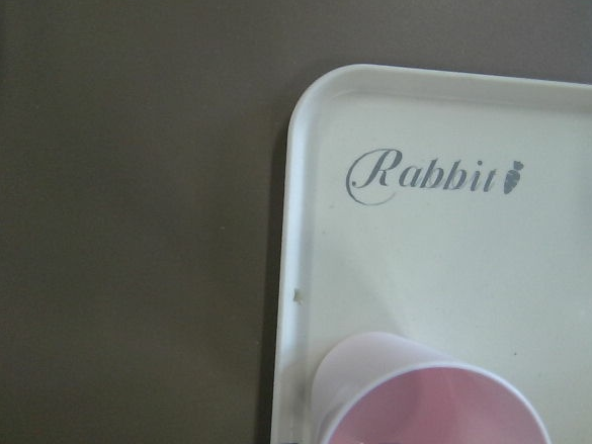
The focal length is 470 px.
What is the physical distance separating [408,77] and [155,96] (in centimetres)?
11.8

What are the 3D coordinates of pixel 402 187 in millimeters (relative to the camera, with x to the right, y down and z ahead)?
(51, -17, 226)

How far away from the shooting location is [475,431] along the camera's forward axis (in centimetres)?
22.2

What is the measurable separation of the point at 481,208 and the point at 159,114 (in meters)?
0.160

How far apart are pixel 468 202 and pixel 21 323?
21.4cm

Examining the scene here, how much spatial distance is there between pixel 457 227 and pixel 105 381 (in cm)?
18.0

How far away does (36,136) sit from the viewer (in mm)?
212

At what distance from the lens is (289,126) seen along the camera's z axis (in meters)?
0.219

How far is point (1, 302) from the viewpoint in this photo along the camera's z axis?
0.691ft

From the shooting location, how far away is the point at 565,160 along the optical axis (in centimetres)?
23.3

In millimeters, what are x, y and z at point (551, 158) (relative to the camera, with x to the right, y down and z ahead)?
(128, -32, 233)

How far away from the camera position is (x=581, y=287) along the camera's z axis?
234mm

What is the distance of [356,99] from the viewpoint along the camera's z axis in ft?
0.734

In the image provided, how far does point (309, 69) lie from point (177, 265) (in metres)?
0.111

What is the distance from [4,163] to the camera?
0.210m

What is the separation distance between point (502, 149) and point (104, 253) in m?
0.196

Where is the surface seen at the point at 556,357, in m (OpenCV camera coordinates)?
(0.130, 0.068, 0.233)

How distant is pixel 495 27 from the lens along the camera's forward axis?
23.1 centimetres
